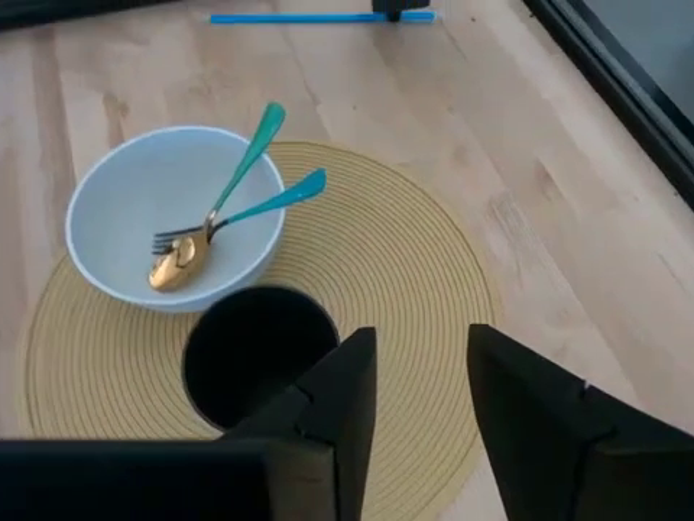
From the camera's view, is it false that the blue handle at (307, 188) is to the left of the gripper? no
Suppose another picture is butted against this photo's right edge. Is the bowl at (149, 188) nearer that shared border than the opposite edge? no
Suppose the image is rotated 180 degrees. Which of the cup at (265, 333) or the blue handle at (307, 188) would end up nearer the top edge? the cup
